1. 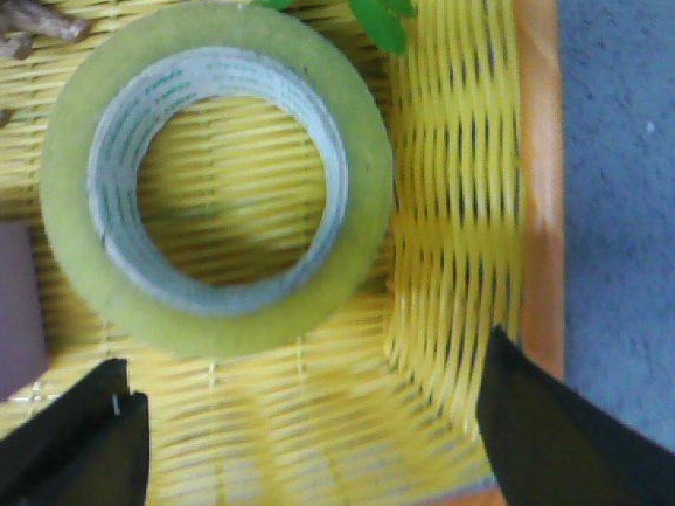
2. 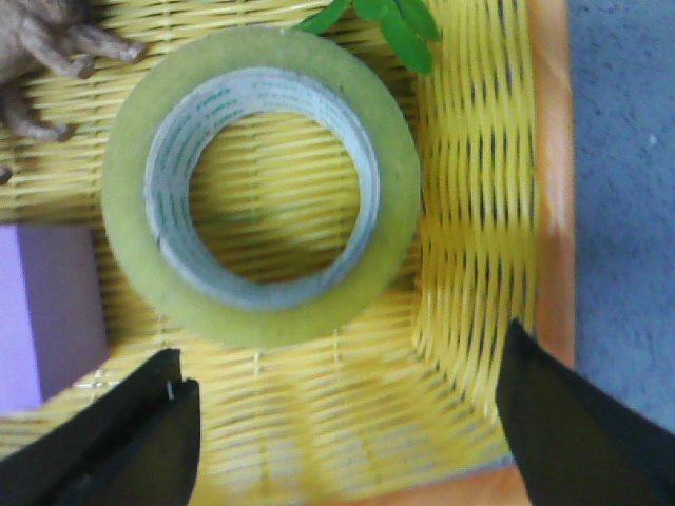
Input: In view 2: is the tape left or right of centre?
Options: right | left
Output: left
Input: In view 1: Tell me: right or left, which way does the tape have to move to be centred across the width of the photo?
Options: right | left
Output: right
